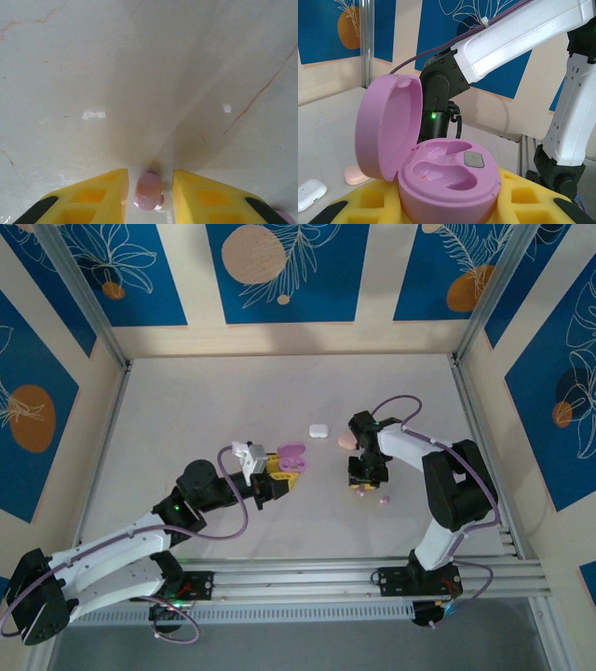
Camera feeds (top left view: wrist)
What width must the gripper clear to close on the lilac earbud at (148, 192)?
0.014 meters.
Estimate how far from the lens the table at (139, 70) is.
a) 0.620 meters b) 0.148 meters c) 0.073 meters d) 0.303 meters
c) 0.073 meters
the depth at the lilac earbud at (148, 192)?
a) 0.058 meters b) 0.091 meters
b) 0.091 meters
